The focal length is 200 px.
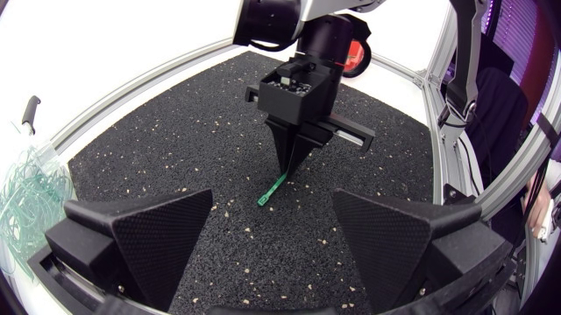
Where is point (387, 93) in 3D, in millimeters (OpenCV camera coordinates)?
(346, -150, 515)

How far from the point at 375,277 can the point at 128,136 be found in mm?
396

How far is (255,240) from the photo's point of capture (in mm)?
206

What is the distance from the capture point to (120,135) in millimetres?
299

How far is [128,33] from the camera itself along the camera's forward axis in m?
0.343

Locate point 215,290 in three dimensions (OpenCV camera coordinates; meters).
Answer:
(-0.060, 0.154, 0.160)

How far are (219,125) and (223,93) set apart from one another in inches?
4.23

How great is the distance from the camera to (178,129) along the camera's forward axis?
32.2 cm

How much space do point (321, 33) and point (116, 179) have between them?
338mm

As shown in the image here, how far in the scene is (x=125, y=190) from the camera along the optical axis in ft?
0.742

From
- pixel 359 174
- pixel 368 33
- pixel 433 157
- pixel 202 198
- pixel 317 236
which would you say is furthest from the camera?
pixel 433 157

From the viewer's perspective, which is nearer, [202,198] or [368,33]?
[202,198]

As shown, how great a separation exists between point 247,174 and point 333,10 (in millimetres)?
224

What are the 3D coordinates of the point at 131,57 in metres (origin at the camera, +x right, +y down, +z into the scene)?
(-0.365, -0.223, 0.388)

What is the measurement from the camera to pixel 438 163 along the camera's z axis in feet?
0.955

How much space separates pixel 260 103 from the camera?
16.8cm

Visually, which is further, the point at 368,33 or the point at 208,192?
the point at 368,33

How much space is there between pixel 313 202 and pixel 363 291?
0.135 m

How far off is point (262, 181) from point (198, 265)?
0.138 m

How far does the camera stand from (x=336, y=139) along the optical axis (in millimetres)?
334

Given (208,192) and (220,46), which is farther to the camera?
(220,46)

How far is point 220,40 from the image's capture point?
606 millimetres

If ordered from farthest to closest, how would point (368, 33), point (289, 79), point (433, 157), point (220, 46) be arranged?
point (220, 46), point (433, 157), point (368, 33), point (289, 79)
